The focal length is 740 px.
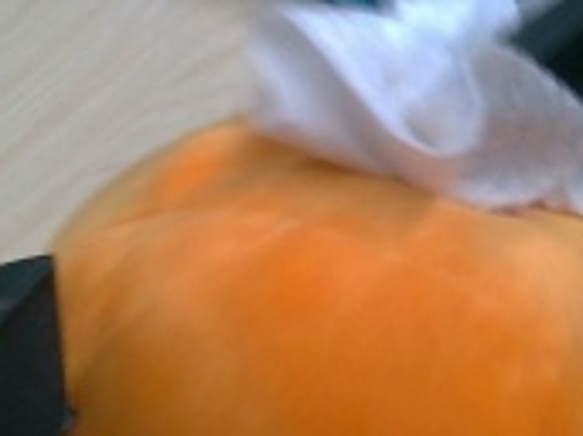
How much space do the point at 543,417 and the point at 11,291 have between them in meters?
0.059

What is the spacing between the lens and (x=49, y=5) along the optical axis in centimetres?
33.6

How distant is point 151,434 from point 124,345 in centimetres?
1.1

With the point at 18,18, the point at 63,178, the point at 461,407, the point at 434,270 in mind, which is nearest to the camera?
the point at 461,407

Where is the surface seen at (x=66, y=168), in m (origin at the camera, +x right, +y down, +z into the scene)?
(-0.080, -0.017, 0.265)

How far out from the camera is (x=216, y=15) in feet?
1.089

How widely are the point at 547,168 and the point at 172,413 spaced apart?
0.220 ft

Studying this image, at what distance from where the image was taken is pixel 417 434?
0.077 m

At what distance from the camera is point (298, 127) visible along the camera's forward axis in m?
0.110

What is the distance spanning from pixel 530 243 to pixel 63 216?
0.182 m

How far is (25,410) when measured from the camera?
0.078 m

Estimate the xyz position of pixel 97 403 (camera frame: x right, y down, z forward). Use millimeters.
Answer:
(-23, 22, 87)

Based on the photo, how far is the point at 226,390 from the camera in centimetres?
8.1

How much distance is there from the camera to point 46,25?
0.325 metres

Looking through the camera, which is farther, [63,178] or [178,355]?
[63,178]

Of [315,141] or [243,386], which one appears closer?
[243,386]

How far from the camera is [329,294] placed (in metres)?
0.098

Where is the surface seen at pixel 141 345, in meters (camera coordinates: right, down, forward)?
(-0.018, 0.015, 0.087)

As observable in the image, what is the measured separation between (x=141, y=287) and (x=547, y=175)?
0.063m

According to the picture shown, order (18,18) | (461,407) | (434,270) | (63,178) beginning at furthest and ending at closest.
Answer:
1. (18,18)
2. (63,178)
3. (434,270)
4. (461,407)

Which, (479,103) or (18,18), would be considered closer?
(479,103)

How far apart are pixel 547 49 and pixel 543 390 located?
51 millimetres

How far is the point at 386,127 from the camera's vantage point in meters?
0.103
